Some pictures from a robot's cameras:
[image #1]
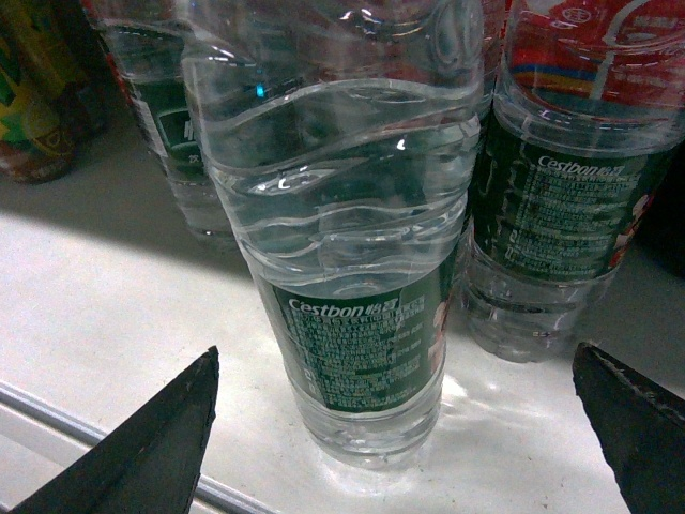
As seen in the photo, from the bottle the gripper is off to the left.
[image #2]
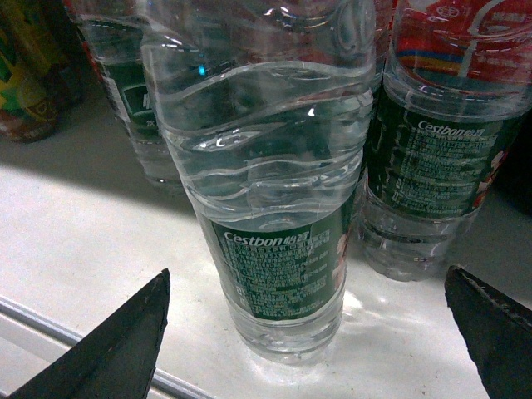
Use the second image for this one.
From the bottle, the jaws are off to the left as seen in the photo.
